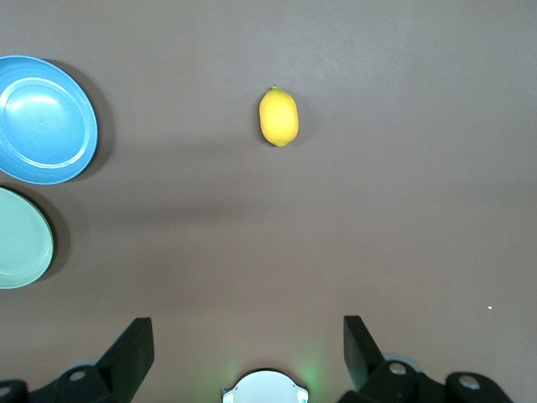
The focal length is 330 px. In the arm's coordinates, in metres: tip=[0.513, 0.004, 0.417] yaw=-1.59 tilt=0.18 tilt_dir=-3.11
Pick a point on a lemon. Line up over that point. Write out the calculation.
Lemon: at (278, 113)
Going straight down, the gripper lands at: (259, 166)
Gap right in the image ≈ 0.031 m
Gap up in the image ≈ 0.089 m
Image right, in the arm's axes = (cos(yaw), sin(yaw)) = (cos(-1.59), sin(-1.59)) = (-0.019, -1.000)
Image up, in the arm's axes = (-sin(yaw), cos(yaw)) = (1.000, -0.019)
Move = gap right × image right + gap up × image up = 0.031 × (-0.019, -1.000) + 0.089 × (1.000, -0.019) = (0.088, -0.033) m
Target = tip + move = (0.513, 0.004) + (0.088, -0.033) = (0.601, -0.029) m
Distance to move = √(0.088² + (-0.033)²) = 0.094 m
Already lined up (within 0.02 m)? 0.094 ≥ 0.02, so no
